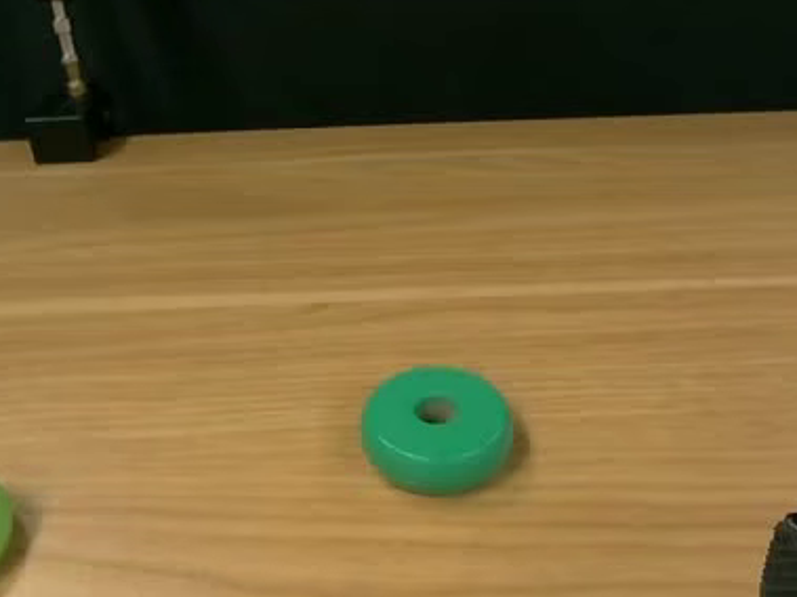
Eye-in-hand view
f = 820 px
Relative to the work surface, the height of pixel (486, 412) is 21 millimetres.
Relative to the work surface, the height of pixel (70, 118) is 32 millimetres.
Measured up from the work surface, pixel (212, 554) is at 0 millimetres.
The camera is 235 millimetres above the work surface.
